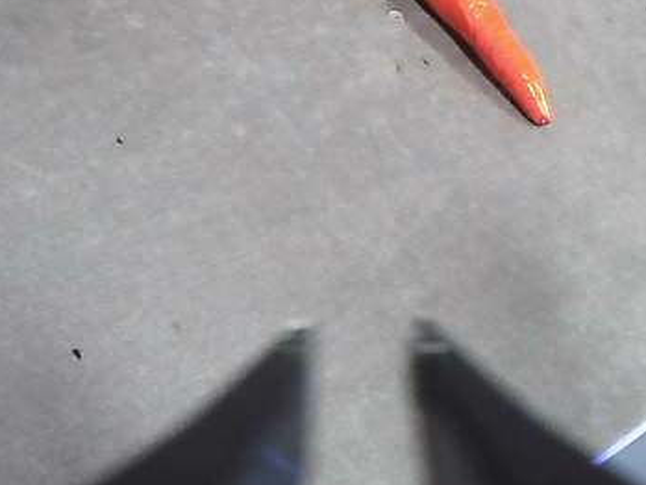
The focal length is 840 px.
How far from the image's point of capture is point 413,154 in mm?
492

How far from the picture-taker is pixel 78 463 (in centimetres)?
33.9

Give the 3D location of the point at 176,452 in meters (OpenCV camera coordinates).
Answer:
(-0.015, 0.022, 0.093)

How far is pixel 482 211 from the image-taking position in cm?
48.3

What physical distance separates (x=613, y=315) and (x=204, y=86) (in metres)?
0.264

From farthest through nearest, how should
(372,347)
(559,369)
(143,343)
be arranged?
(559,369)
(372,347)
(143,343)

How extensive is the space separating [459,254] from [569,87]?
197mm

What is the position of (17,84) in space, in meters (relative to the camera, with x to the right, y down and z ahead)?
(-0.157, -0.082, 0.439)

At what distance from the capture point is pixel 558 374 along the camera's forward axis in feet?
1.418

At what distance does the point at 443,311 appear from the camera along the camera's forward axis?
0.433m

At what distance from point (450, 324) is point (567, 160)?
0.169m

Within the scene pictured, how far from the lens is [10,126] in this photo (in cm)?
42.2

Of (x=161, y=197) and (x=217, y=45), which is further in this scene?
(x=217, y=45)

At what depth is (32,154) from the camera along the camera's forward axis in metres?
0.416

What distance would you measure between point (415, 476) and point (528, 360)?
0.094m

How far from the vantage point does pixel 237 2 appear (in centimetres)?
52.7

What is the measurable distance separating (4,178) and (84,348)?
0.319ft

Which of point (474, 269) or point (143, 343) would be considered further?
point (474, 269)

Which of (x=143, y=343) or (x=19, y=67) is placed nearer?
(x=143, y=343)

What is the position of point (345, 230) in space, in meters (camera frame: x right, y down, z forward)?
(0.012, -0.006, 0.443)

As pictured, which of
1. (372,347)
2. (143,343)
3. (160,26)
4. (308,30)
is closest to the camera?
(143,343)

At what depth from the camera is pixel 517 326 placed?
1.450 feet

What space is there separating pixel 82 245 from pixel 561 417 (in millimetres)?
244
